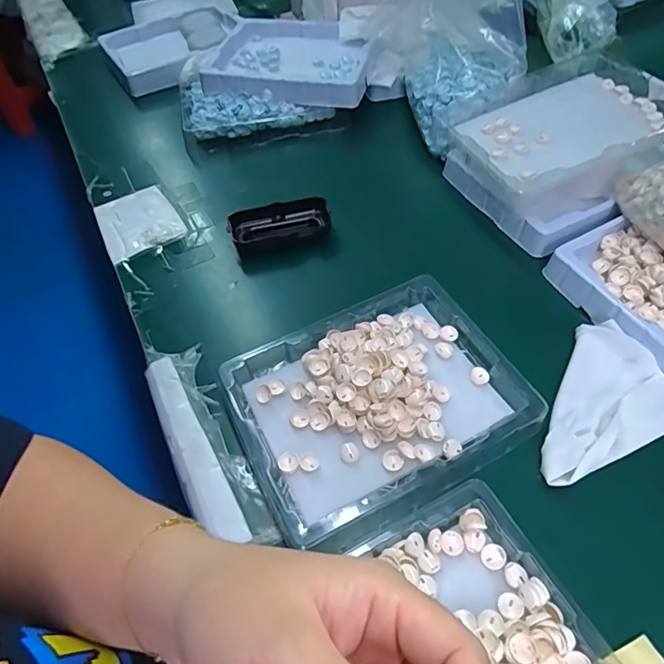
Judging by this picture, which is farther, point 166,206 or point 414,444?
point 166,206

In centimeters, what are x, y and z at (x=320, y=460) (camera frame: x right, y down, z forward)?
(-0.9, 9.8, 37.9)

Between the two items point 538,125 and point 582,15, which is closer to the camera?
point 538,125

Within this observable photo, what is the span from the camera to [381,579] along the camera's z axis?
174 millimetres

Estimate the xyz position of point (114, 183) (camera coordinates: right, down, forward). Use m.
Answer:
(-0.279, -0.191, 0.634)

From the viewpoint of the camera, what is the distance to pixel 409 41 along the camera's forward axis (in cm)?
69.5

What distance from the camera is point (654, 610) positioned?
346 millimetres

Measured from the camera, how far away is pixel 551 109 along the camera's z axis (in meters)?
0.55

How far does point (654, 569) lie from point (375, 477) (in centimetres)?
21.1

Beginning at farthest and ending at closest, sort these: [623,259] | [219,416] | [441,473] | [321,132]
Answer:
[321,132]
[623,259]
[219,416]
[441,473]

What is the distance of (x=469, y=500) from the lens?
1.128 feet

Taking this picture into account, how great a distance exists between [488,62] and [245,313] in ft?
1.43

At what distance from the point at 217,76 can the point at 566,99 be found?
0.44 meters

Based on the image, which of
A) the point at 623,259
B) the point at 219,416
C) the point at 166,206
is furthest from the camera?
the point at 166,206

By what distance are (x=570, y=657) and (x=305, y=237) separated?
0.41 meters

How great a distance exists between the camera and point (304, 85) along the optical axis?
2.097 feet

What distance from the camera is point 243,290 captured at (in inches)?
20.27

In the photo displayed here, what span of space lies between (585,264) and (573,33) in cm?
43.2

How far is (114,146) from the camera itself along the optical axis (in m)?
0.70

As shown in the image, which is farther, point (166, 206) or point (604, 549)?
point (166, 206)

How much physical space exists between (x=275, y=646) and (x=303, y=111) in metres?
0.63

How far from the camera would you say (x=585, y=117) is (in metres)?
0.53

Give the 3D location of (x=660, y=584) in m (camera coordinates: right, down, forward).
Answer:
(0.235, 0.180, 0.353)
